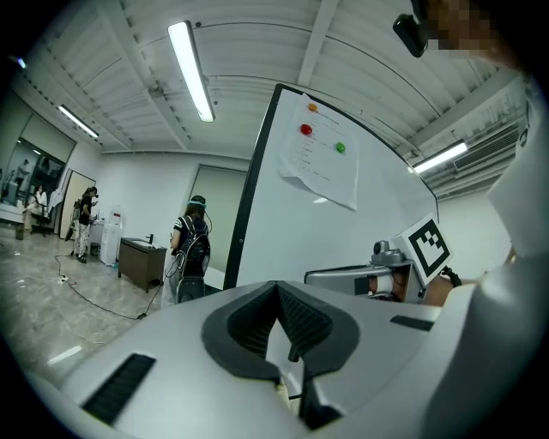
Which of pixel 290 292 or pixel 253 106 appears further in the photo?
pixel 253 106

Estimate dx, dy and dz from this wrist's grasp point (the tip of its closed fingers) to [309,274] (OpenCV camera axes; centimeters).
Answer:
(3.8, 2.0, 5.0)

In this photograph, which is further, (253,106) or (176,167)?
(176,167)

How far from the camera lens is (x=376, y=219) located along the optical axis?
0.294 metres

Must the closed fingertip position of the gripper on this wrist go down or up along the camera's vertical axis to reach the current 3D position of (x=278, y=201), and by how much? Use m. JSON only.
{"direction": "up", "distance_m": 0.086}

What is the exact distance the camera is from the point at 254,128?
179.0 cm

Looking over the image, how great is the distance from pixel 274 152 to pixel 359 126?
36.9 centimetres

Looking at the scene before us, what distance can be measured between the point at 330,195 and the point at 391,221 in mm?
246

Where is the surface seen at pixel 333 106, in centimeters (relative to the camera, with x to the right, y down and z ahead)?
(19.5, -37.6, 32.9)

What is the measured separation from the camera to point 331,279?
14.2 cm

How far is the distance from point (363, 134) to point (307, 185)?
0.339 meters

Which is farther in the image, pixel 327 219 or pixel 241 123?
pixel 241 123

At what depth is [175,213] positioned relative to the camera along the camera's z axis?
219.4cm

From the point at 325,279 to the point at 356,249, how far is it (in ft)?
0.557

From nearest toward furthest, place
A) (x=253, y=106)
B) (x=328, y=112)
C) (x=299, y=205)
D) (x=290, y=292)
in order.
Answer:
(x=290, y=292)
(x=299, y=205)
(x=328, y=112)
(x=253, y=106)

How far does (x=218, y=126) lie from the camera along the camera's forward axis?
178.7 centimetres

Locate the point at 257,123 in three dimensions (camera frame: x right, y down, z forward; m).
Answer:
(-0.254, -1.453, 1.684)

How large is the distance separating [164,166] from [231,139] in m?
1.698

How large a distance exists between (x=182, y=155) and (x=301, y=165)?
3264mm

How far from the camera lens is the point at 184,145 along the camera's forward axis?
6.807 feet

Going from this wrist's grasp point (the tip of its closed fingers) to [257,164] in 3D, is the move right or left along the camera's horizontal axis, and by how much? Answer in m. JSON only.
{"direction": "left", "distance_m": 0.040}

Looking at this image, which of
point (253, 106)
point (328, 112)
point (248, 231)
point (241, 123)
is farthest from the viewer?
point (241, 123)

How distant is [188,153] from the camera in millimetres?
2394

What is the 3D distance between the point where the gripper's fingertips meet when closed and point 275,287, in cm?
1.3

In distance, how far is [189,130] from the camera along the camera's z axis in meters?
1.871

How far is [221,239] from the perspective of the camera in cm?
229.8

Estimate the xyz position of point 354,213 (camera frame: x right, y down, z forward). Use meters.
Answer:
(0.187, -0.012, 0.275)
